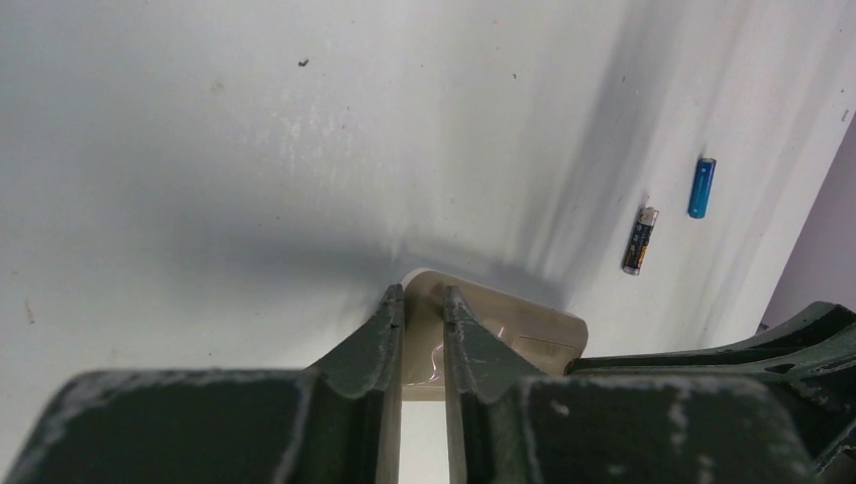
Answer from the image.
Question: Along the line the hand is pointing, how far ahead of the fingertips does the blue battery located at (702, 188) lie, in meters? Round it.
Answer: About 0.14 m.

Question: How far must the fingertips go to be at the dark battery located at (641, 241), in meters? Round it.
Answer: approx 0.17 m

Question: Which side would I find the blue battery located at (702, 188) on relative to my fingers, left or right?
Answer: Right, that's it.

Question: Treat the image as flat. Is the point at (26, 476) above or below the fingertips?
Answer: The point at (26, 476) appears below the fingertips in the image.

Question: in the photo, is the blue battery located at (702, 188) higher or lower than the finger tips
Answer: The blue battery located at (702, 188) is higher in the photo.

